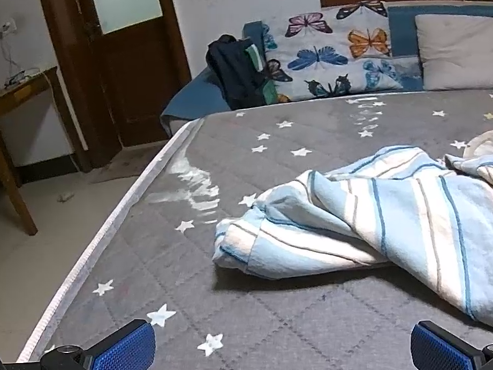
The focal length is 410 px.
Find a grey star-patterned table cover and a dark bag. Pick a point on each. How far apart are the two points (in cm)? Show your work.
Grey star-patterned table cover: pixel (250, 354), depth ~ 27.9 cm
Dark bag: pixel (241, 83), depth ~ 142.7 cm
Gap in the image plane ~ 65.4 cm
Depth gap = 142.7 - 27.9 = 114.8 cm
Distance = sqrt(gap in the image plane**2 + depth gap**2) = sqrt(65.4**2 + 114.8**2) = 132.1 cm
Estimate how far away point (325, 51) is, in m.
1.70
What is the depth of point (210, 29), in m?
1.98
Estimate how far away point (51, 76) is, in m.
2.12
